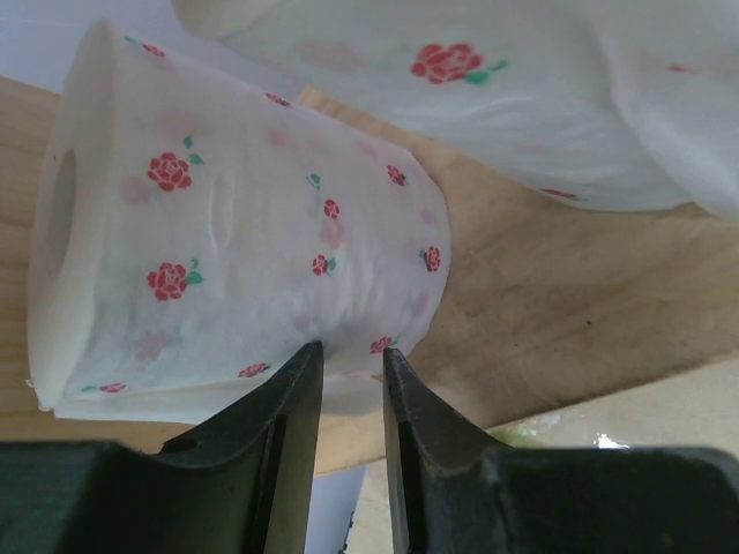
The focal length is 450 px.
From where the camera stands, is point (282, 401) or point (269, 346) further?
point (269, 346)

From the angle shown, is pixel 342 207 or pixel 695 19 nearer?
pixel 695 19

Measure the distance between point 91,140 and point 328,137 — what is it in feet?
0.206

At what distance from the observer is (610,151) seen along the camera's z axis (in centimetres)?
8.2

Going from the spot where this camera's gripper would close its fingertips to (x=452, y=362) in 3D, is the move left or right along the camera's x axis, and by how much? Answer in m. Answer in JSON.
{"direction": "right", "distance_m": 0.036}

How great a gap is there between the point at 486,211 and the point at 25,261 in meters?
0.183

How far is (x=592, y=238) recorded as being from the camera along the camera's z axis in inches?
5.21

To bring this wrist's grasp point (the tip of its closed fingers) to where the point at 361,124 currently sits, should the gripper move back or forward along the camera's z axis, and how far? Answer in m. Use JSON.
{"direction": "forward", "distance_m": 0.073}

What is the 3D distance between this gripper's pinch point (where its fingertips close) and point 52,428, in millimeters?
115

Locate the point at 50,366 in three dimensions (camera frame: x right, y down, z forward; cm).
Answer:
(-8.5, 2.2, 11.6)

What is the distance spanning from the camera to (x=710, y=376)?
0.919 feet

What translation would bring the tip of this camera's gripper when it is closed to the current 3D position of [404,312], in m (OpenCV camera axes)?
(0.018, -0.013, 0.010)

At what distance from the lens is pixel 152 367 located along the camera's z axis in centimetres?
11.0

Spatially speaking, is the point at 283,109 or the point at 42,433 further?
the point at 42,433

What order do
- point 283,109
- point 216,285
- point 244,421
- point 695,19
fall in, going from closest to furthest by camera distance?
1. point 695,19
2. point 244,421
3. point 216,285
4. point 283,109

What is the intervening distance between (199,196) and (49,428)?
120 millimetres

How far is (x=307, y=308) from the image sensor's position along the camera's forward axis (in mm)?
128

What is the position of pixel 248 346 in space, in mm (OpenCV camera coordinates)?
(-35, 18, 122)

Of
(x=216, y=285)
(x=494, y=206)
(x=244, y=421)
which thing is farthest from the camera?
(x=494, y=206)

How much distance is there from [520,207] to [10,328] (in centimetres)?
19.0

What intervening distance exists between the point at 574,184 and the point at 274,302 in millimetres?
80

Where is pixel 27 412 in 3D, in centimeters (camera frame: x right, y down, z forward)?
(-12.5, 4.7, 15.8)

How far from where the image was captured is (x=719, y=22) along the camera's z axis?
0.053m

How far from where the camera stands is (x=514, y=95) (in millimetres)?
64

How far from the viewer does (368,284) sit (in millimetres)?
141

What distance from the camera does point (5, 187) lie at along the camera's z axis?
18.6 centimetres

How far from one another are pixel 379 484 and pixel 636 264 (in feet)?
1.388
